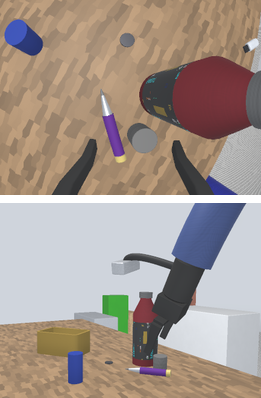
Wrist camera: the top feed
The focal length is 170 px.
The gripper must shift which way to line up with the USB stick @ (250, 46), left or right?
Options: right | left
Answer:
right
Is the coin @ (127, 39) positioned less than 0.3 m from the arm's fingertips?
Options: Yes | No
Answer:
Yes
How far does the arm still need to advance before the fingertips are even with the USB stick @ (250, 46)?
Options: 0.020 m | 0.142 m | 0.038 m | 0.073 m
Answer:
0.142 m
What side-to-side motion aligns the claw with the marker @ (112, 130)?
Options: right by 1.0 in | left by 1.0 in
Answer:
left by 1.0 in
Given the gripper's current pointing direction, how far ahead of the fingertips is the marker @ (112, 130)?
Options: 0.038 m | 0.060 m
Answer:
0.038 m
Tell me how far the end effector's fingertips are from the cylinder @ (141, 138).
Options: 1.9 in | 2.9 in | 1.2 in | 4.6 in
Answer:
1.2 in
